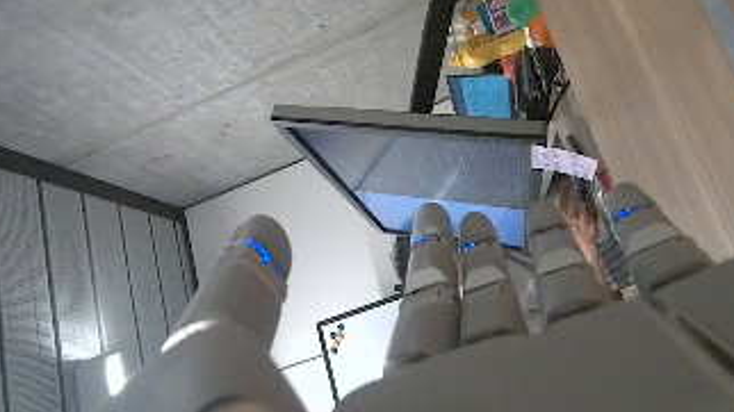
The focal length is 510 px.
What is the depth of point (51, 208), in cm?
183.1
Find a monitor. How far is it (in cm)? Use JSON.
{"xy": [402, 160], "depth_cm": 73.4}
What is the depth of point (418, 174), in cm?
77.5
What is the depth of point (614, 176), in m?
0.473
